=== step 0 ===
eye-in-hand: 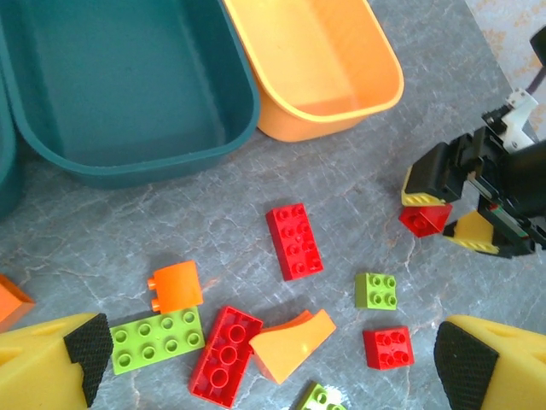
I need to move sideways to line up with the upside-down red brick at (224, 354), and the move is 35 mm left.
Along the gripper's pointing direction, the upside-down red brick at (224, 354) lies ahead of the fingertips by 105 mm.
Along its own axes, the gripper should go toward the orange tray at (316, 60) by 48 mm right and 55 mm up.
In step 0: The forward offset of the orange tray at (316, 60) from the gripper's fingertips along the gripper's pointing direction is 350 mm.
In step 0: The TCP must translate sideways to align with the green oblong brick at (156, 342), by 84 mm left.
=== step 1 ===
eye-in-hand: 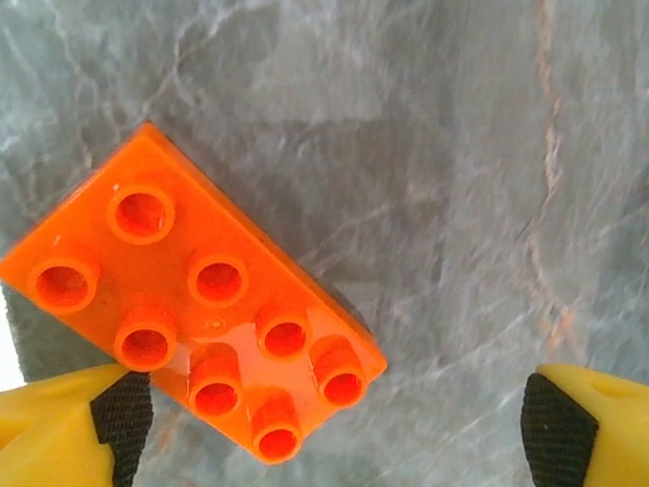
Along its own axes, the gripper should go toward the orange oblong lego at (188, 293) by 24 mm left and 20 mm up.
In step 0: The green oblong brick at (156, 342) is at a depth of 241 mm.
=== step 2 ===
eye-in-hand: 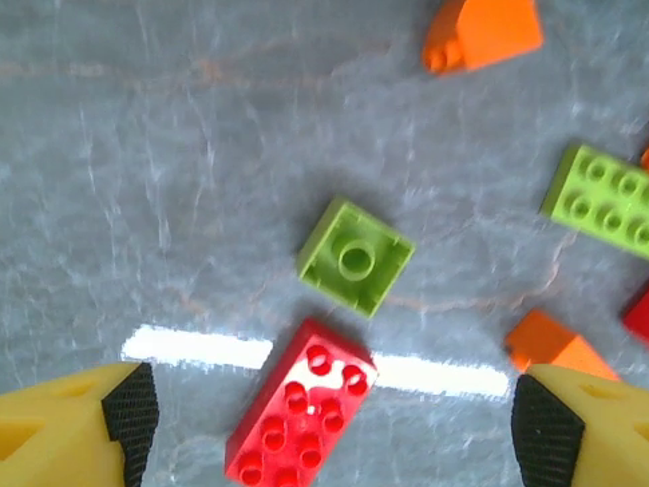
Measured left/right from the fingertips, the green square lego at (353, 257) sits 7 mm right.
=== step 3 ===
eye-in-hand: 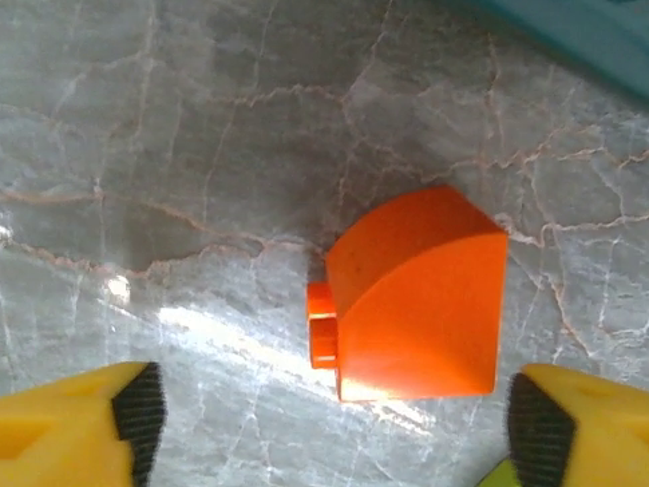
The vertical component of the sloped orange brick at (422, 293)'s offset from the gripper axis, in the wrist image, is 18 mm up.
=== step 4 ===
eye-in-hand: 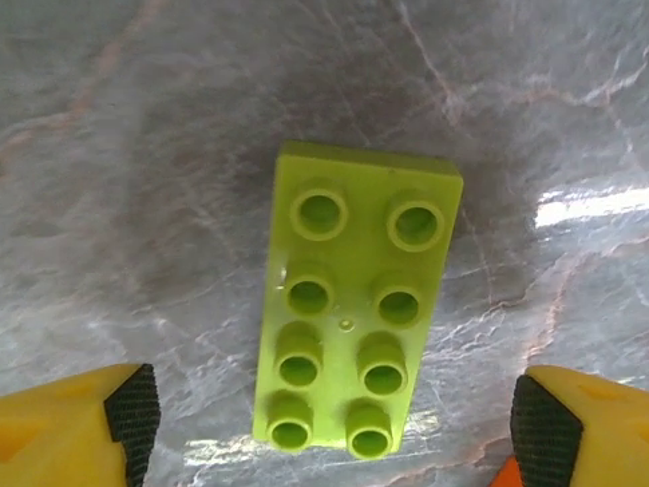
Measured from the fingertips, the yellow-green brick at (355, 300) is 16 mm away.
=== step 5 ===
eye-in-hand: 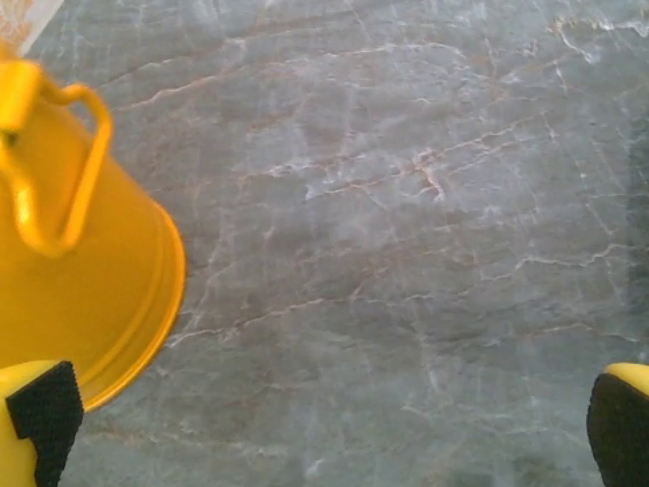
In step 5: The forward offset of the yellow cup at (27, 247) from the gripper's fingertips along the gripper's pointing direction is 31 mm.
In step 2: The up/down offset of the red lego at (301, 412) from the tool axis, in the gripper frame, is 85 mm down.
